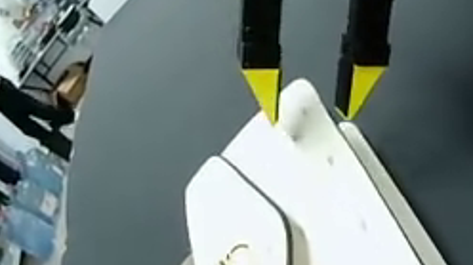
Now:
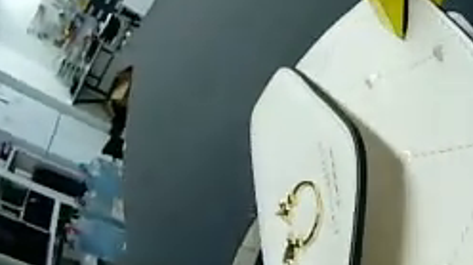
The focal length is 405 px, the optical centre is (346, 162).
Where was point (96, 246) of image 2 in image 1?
[22, 238]
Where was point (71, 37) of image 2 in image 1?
[31, 19]
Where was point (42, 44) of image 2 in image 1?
[2, 21]
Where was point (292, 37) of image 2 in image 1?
[235, 101]
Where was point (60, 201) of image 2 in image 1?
out of view
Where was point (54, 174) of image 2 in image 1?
out of view
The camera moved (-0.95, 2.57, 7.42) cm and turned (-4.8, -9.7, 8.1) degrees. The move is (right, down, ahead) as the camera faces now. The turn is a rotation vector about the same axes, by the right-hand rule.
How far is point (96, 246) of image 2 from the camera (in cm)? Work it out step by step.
Same point in image 1: (22, 238)
Lens distortion: too large to triangulate
Depth: about 286.4 cm
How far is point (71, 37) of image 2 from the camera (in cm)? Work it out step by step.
Same point in image 1: (31, 19)
Lens distortion: too large to triangulate
Depth: about 465.8 cm
